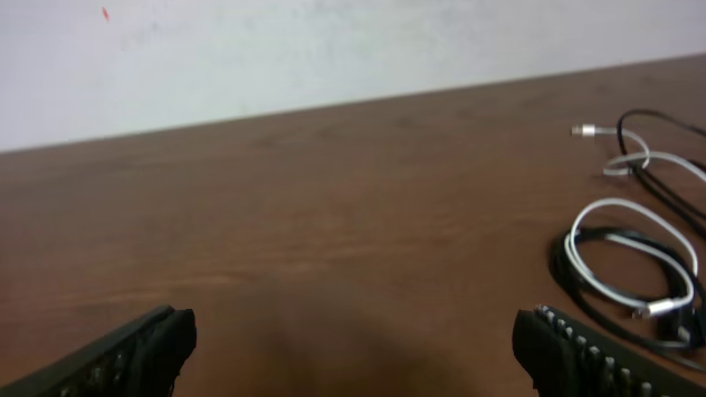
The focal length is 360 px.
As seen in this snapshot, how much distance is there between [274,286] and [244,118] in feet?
1.168

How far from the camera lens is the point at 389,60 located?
0.554 metres

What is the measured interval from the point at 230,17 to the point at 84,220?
31.3 cm

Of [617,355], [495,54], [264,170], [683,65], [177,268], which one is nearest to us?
[617,355]

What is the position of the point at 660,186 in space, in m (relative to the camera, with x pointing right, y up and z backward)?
(0.297, 0.011, -0.342)

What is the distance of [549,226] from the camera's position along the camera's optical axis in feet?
1.068

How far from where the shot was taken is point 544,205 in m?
0.349

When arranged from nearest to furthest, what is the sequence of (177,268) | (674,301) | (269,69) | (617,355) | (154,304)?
(617,355) → (674,301) → (154,304) → (177,268) → (269,69)

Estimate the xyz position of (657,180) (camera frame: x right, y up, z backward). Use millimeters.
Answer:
(295, 18, -344)

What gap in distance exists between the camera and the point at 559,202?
0.351 m

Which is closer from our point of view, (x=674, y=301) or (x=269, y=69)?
(x=674, y=301)

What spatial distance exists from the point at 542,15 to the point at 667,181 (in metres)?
0.331

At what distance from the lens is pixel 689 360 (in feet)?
0.715

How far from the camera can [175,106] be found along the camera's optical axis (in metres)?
0.546

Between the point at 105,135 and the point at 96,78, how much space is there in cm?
8.8

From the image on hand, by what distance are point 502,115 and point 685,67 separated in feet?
1.269

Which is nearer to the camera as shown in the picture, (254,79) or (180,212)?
(180,212)

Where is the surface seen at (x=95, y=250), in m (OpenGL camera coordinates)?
(-0.247, -0.050, -0.348)

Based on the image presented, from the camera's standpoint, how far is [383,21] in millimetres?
522

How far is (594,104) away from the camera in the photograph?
0.522 meters

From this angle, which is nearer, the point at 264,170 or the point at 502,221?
the point at 502,221

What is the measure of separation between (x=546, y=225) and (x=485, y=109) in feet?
0.843

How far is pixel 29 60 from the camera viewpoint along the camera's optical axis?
19.21 inches
